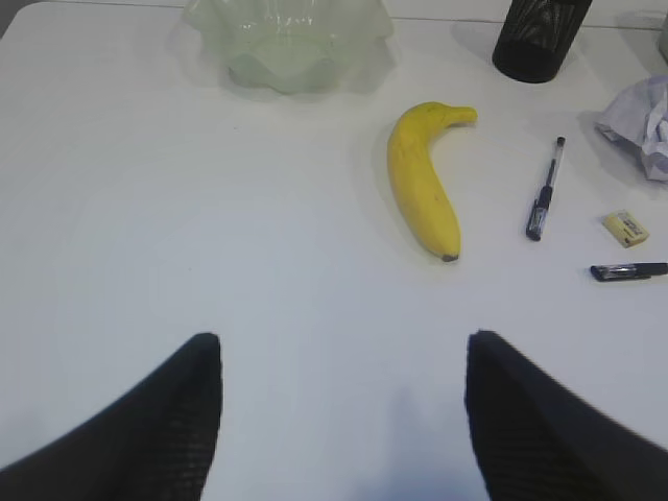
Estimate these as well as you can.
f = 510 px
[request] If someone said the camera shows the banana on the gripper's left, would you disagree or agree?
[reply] disagree
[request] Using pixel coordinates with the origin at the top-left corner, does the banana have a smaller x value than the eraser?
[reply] yes
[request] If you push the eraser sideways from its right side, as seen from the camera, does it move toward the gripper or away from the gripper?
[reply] toward the gripper
